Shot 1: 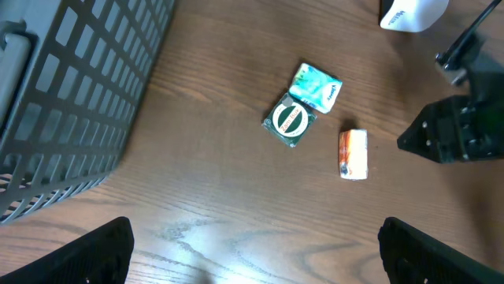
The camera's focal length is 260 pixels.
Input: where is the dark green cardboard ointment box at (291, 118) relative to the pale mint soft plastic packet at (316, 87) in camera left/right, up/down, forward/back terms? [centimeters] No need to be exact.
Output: left 4 centimeters / down 5 centimeters / forward 0 centimeters
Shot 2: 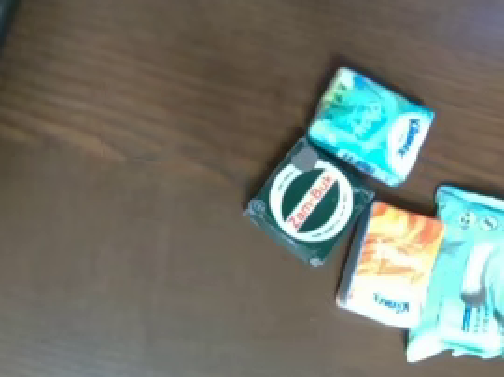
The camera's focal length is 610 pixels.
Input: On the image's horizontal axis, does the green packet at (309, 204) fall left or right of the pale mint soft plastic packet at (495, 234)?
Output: left
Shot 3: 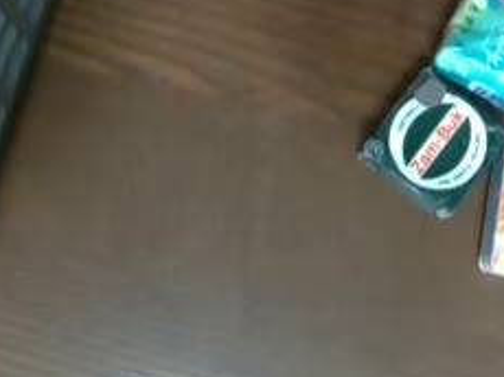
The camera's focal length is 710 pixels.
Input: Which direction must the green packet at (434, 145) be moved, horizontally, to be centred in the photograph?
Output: left
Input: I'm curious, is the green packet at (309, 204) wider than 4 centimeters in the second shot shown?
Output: yes
